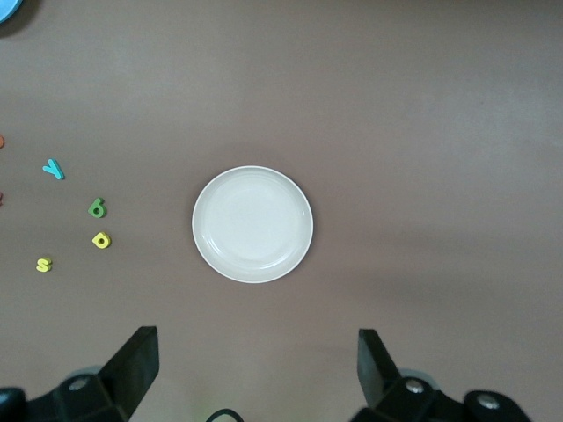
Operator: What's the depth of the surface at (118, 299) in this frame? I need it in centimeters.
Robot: 62.0 cm.
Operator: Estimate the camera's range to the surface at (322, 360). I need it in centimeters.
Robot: Looks like 63.1 cm.
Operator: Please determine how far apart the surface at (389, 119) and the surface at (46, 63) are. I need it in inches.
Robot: ~21.8 in
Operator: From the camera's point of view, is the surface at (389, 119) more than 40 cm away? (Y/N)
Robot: Y.
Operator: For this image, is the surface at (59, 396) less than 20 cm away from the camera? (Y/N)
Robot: Y.
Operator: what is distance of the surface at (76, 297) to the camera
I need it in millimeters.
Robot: 622 mm, roughly.
